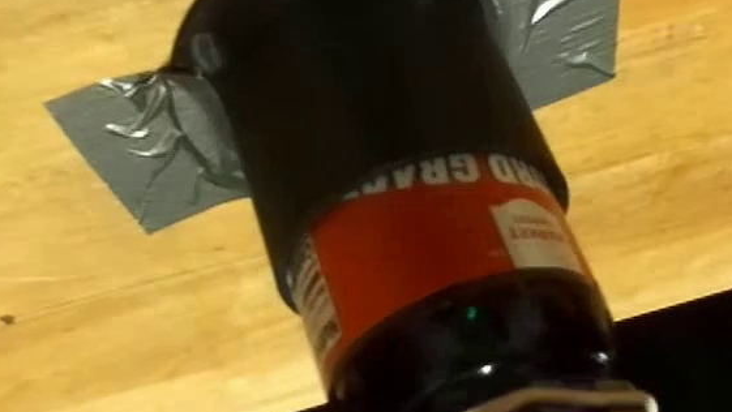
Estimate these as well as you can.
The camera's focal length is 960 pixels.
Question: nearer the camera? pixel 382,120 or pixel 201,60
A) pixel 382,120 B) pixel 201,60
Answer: A)

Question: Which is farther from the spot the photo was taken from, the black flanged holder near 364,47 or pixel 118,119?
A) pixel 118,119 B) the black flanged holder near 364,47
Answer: A)

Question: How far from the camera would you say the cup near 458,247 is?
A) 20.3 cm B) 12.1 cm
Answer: A)

